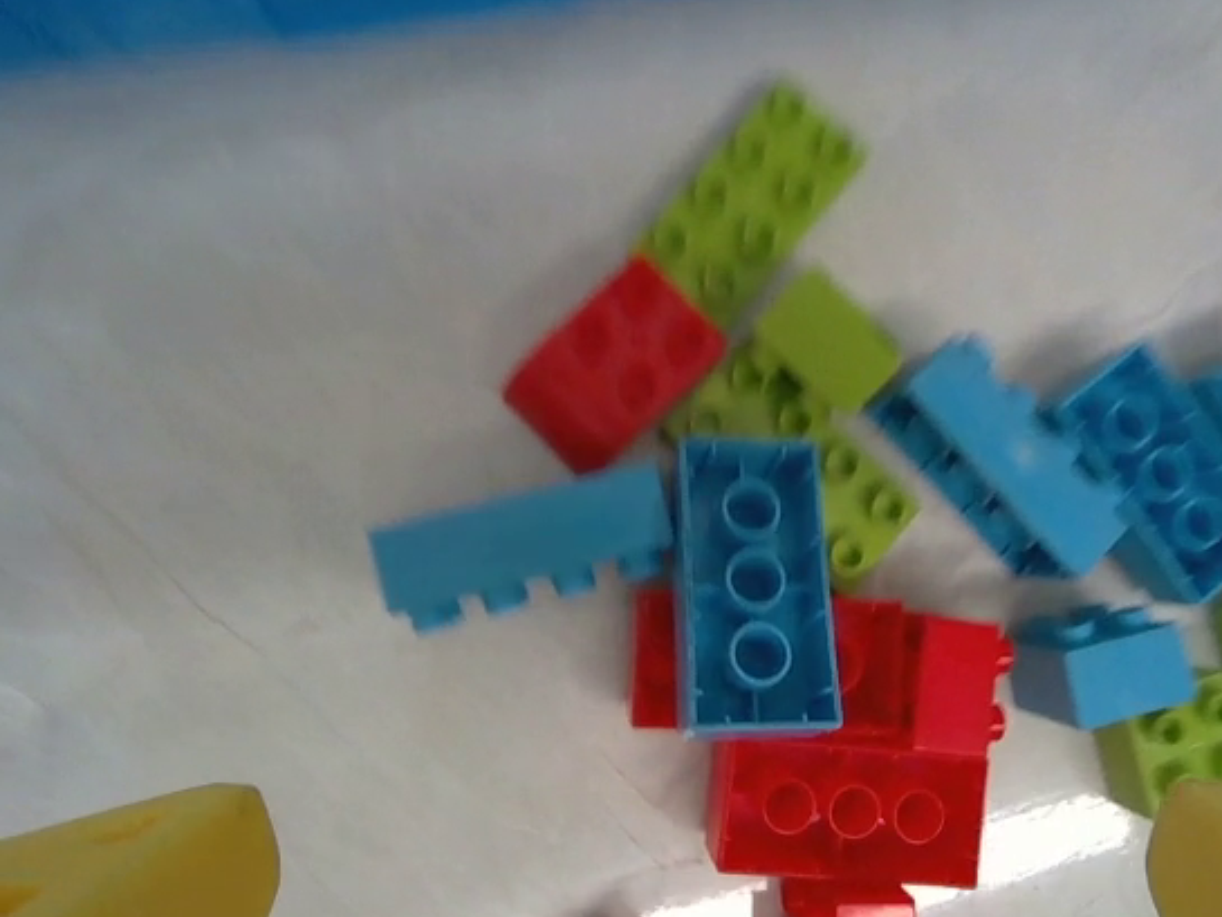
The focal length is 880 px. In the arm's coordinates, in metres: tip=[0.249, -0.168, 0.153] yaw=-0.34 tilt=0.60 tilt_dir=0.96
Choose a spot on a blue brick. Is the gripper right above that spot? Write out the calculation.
Blue brick: pixel (758, 658)
Going straight down, the gripper lands at: (613, 704)
Gap right in the picture ≈ 0.027 m
Gap up in the picture ≈ 0.013 m
Picture right, in the arm's axes = (cos(yaw), sin(yaw)) = (cos(-0.34), sin(-0.34)) = (0.943, -0.333)
Picture up, in the arm's axes = (-sin(yaw), cos(yaw)) = (0.333, 0.943)
Move = gap right × picture right + gap up × picture up = 0.027 × (0.943, -0.333) + 0.013 × (0.333, 0.943) = (0.030, 0.003) m
Goal = tip + move = (0.249, -0.168) + (0.030, 0.003) = (0.279, -0.165) m
Distance to move = √(0.030² + 0.003²) = 0.030 m
Lined up (within 0.02 m)? 0.030 ≥ 0.02, so no
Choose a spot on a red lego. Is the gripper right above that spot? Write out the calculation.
Red lego: pixel (615, 366)
Going straight down, the gripper lands at: (613, 704)
Gap right in the picture ≈ -0.002 m
Gap up in the picture ≈ 0.080 m
Picture right, in the arm's axes = (cos(yaw), sin(yaw)) = (cos(-0.34), sin(-0.34)) = (0.943, -0.333)
Picture up, in the arm's axes = (-sin(yaw), cos(yaw)) = (0.333, 0.943)
Move = gap right × picture right + gap up × picture up = -0.002 × (0.943, -0.333) + 0.080 × (0.333, 0.943) = (0.025, 0.076) m
Goal = tip + move = (0.249, -0.168) + (0.025, 0.076) = (0.274, -0.092) m
Distance to move = √(0.025² + 0.076²) = 0.080 m
Lined up (within 0.02 m)? 0.080 ≥ 0.02, so no
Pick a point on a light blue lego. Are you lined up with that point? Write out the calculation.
Light blue lego: pixel (1093, 669)
Going straight down, the gripper lands at: (613, 704)
Gap right in the picture ≈ 0.111 m
Gap up in the picture ≈ 0.008 m
Picture right, in the arm's axes = (cos(yaw), sin(yaw)) = (cos(-0.34), sin(-0.34)) = (0.943, -0.333)
Picture up, in the arm's axes = (-sin(yaw), cos(yaw)) = (0.333, 0.943)
Move = gap right × picture right + gap up × picture up = 0.111 × (0.943, -0.333) + 0.008 × (0.333, 0.943) = (0.107, -0.029) m
Goal = tip + move = (0.249, -0.168) + (0.107, -0.029) = (0.356, -0.197) m
Distance to move = √(0.107² + (-0.029)²) = 0.111 m
Lined up (within 0.02 m)? 0.111 ≥ 0.02, so no
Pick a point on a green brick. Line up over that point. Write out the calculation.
Green brick: pixel (785, 164)
Going straight down, the gripper lands at: (613, 704)
Gap right in the picture ≈ 0.042 m
Gap up in the picture ≈ 0.137 m
Picture right, in the arm's axes = (cos(yaw), sin(yaw)) = (cos(-0.34), sin(-0.34)) = (0.943, -0.333)
Picture up, in the arm's axes = (-sin(yaw), cos(yaw)) = (0.333, 0.943)
Move = gap right × picture right + gap up × picture up = 0.042 × (0.943, -0.333) + 0.137 × (0.333, 0.943) = (0.085, 0.115) m
Goal = tip + move = (0.249, -0.168) + (0.085, 0.115) = (0.334, -0.053) m
Distance to move = √(0.085² + 0.115²) = 0.143 m
Already lined up (within 0.02 m)? 0.143 ≥ 0.02, so no
